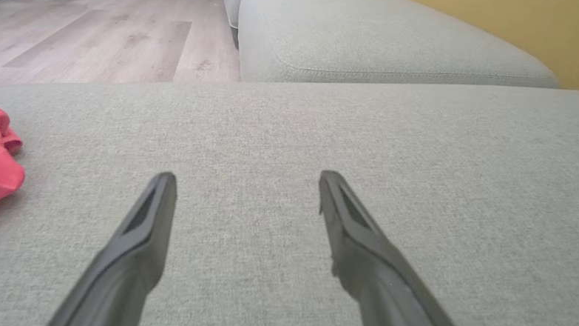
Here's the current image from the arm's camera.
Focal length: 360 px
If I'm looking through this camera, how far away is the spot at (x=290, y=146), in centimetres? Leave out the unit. 28.5
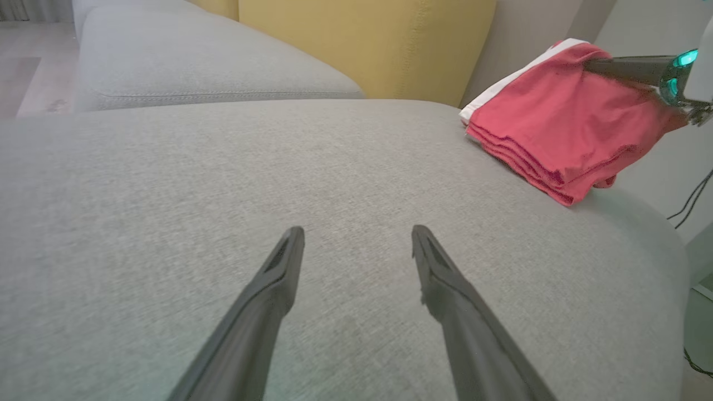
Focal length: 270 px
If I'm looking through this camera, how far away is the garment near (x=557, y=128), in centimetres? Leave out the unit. 28.8
